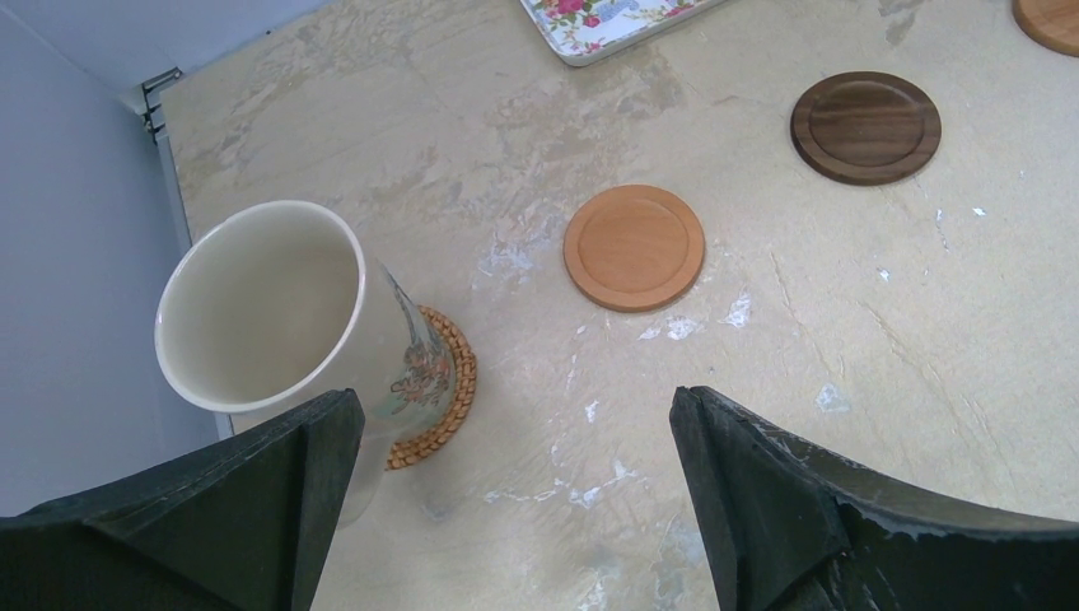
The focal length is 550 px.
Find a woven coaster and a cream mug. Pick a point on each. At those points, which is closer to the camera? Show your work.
Woven coaster: pixel (410, 451), depth ~ 32.9 cm
Cream mug: pixel (290, 323), depth ~ 28.9 cm
Compare the depths: 28.9 < 32.9
Closer: cream mug
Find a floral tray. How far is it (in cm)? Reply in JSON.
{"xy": [589, 28], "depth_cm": 43.6}
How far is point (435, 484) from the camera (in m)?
0.325
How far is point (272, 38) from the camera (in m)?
0.511
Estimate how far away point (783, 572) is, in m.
0.088
